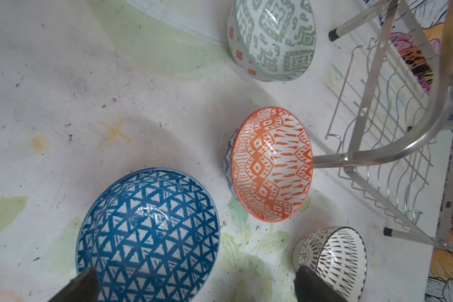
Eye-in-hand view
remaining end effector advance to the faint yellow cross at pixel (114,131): 135 mm
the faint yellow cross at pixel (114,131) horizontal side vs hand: left
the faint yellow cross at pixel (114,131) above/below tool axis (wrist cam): 24 mm up
